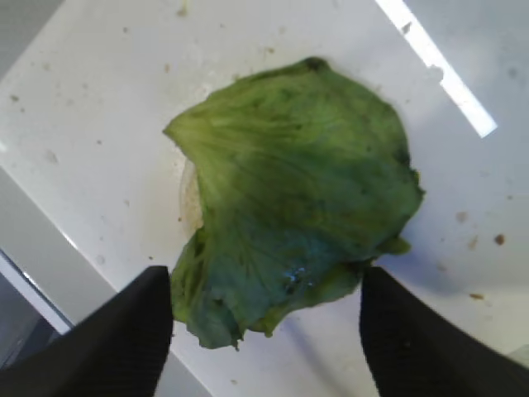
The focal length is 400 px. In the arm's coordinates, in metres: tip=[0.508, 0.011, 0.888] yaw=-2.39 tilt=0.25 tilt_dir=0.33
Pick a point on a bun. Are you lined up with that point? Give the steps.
Bun: pixel (191, 198)
Spot straight below the gripper: (296, 224)
Gap right in the picture ~ -0.046 m
Gap up in the picture ~ 0.010 m
Picture right, in the arm's axes = (cos(yaw), sin(yaw)) = (cos(-2.39), sin(-2.39)) = (-0.731, -0.683)
Picture up, in the arm's axes = (-sin(yaw), cos(yaw)) = (0.683, -0.731)
Move = gap right * picture right + gap up * picture up = -0.046 * (-0.731, -0.683) + 0.010 * (0.683, -0.731) = (0.040, 0.024) m
Target = tip + move = (0.508, 0.011) + (0.040, 0.024) = (0.548, 0.035) m
Distance to move = sqrt(0.040**2 + 0.024**2) = 0.047 m
Lined up (within 0.02 m)? 0.047 >= 0.02, so no
